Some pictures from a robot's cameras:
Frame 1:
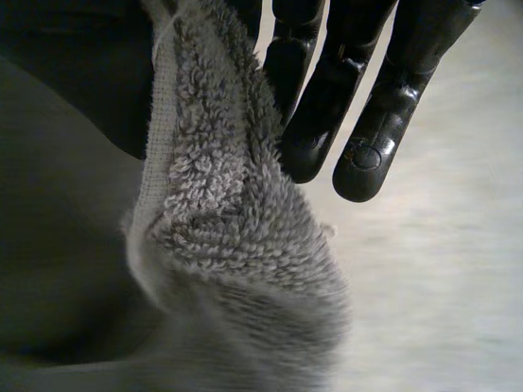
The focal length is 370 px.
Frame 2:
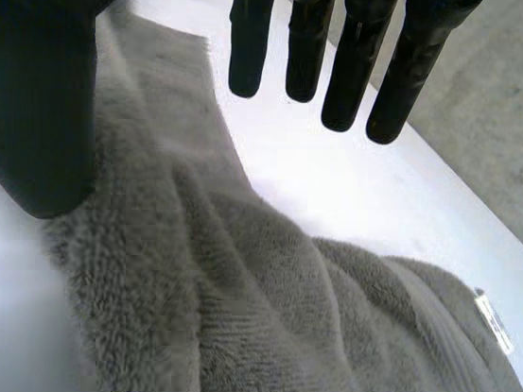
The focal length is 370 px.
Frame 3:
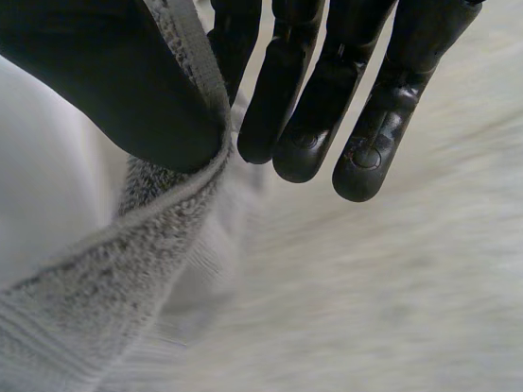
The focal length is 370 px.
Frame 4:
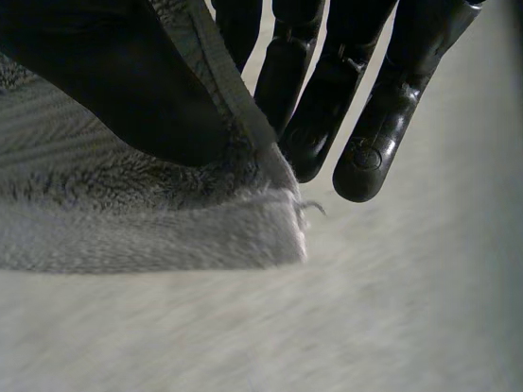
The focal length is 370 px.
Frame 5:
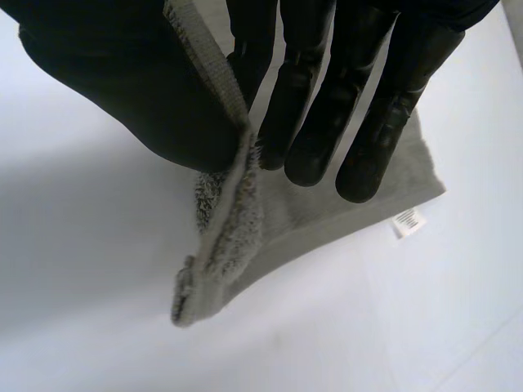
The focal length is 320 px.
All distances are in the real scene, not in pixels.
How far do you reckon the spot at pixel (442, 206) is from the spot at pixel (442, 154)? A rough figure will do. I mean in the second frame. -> Approx. 0.16 metres
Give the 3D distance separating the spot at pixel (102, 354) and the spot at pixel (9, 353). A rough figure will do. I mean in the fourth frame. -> Approx. 0.12 metres
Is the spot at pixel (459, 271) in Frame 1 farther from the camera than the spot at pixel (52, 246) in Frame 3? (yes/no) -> Yes
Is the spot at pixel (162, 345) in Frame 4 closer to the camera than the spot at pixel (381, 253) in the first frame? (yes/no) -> Yes
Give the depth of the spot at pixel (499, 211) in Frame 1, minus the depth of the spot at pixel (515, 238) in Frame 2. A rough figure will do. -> 0.16 metres
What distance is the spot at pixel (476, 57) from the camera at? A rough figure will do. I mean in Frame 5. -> Approx. 0.54 metres
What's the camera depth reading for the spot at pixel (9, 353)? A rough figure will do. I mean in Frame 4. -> Approx. 0.48 metres
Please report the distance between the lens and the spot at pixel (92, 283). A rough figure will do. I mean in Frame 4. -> Approx. 0.53 metres
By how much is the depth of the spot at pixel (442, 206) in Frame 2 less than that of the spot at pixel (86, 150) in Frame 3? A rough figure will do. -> 0.10 metres
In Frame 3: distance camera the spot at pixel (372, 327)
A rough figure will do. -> Approx. 0.58 metres
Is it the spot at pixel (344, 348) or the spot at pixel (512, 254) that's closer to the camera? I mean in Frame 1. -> The spot at pixel (344, 348)
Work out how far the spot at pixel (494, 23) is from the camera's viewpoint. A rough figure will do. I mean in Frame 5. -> Approx. 0.58 metres
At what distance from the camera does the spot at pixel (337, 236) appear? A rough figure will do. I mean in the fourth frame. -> Approx. 0.77 metres
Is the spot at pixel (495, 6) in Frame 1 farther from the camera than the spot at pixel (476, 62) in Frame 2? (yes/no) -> Yes
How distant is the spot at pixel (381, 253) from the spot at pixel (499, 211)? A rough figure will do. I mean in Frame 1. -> Approx. 0.31 metres
